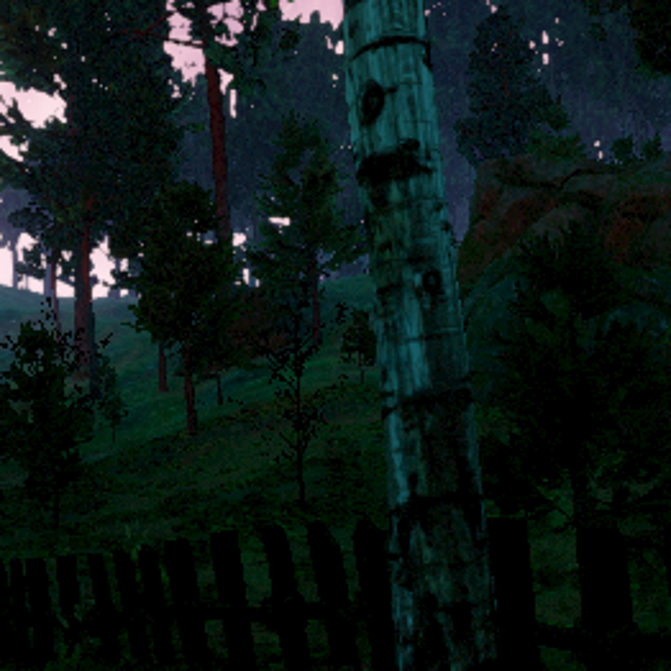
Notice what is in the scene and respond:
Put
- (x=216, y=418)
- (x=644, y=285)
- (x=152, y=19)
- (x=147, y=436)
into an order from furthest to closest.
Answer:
(x=152, y=19) > (x=147, y=436) > (x=216, y=418) > (x=644, y=285)

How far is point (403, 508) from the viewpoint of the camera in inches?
195

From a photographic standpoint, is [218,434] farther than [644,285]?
Yes

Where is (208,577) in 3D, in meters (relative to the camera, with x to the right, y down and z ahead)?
(-2.30, 4.34, 14.39)

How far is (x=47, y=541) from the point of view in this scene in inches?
710

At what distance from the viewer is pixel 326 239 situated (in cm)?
5749

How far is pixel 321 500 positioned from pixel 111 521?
5.75 m

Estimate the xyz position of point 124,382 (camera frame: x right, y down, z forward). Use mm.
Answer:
(-18140, 4132, 67951)

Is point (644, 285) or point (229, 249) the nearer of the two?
point (644, 285)

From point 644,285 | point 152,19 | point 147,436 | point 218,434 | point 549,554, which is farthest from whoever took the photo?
point 152,19

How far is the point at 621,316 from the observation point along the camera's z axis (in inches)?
932

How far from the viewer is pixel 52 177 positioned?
63165 mm

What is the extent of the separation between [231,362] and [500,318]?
11.1 m

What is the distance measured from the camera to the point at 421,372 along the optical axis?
4.94 meters

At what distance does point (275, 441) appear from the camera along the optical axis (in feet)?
105

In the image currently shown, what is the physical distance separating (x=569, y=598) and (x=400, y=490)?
297 inches

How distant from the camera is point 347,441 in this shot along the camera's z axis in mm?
29762

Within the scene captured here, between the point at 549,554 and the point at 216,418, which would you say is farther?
the point at 216,418

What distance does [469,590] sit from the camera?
191 inches

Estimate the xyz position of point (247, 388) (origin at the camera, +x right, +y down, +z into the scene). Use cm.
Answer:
(-559, 329, 5007)

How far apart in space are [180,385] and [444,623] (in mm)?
59408

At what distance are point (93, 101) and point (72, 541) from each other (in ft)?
168

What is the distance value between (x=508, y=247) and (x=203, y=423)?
643 inches
